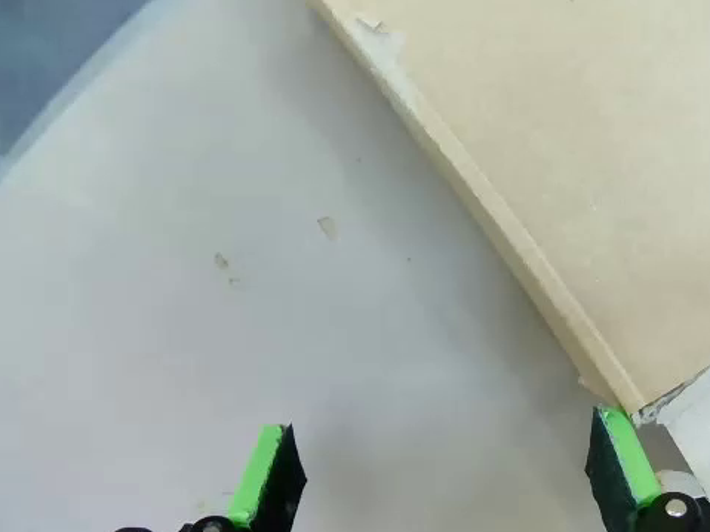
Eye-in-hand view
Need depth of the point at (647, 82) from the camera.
The point at (647, 82) sits 12.8 cm from the camera.
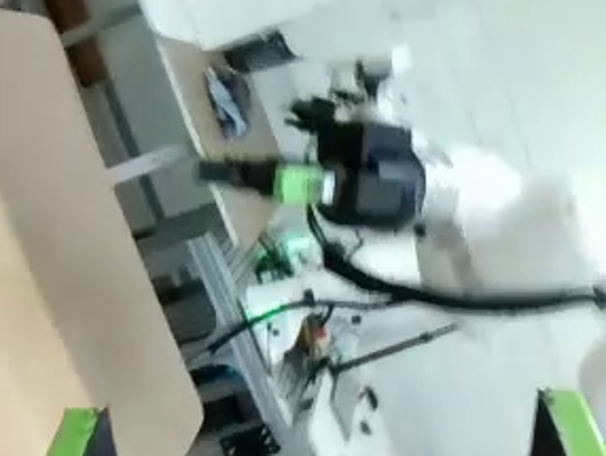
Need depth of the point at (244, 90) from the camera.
The point at (244, 90) sits 245.4 cm from the camera.
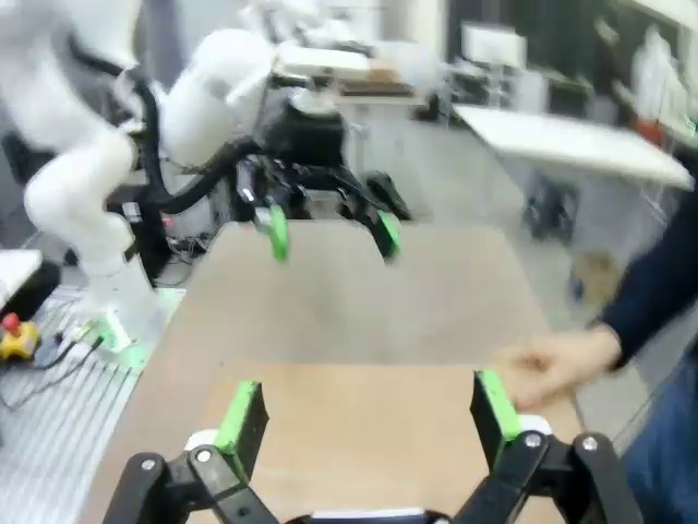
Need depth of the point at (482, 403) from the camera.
The point at (482, 403) sits 13.8 cm from the camera.
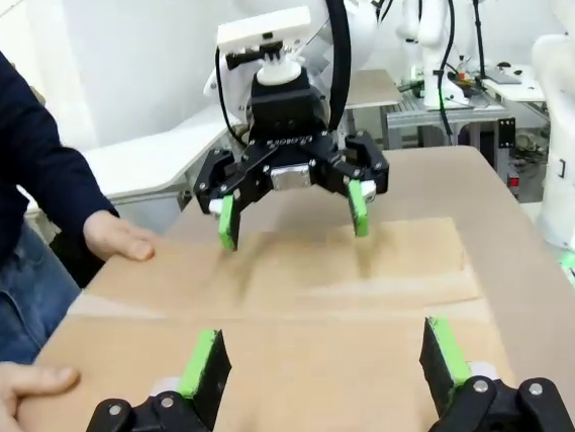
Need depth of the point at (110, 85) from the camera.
The point at (110, 85) sits 160.9 cm from the camera.
